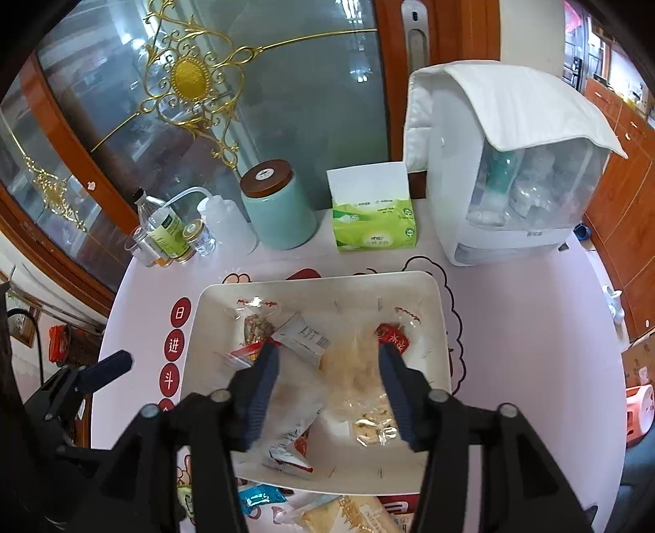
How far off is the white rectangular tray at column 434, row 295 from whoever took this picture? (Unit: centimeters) 26.7 centimeters.
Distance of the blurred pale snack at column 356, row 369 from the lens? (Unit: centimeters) 29.8 centimeters.
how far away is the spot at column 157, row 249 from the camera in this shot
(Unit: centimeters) 46.0 centimeters.
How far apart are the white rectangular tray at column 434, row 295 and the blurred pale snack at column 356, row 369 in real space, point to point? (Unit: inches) 5.1 inches.
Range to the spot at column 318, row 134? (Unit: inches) 15.0 inches.
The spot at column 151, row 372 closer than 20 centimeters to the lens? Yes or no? No.
